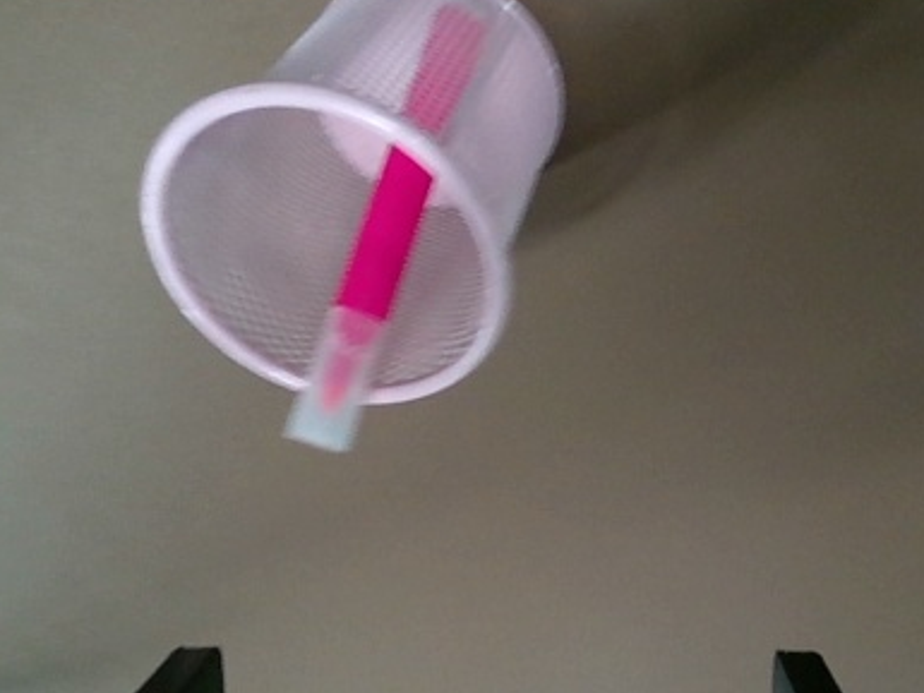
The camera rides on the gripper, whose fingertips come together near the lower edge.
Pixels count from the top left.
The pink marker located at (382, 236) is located 12cm from the end effector's fingertips.
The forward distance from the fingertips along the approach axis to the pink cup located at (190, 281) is 7cm.
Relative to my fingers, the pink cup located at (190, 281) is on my left.
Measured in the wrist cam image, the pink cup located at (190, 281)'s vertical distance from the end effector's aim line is 7cm up.
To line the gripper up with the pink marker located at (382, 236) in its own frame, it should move 4cm left and 8cm up.
